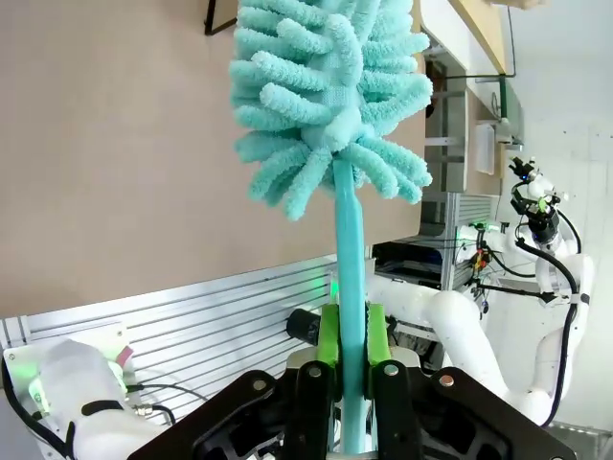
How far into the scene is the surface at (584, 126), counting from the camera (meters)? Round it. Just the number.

2.40

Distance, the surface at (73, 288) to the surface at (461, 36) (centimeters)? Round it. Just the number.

174

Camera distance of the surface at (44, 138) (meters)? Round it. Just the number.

0.31

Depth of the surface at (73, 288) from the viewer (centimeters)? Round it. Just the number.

36

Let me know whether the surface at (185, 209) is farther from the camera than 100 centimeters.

Nope

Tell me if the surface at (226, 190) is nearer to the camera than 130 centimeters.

Yep

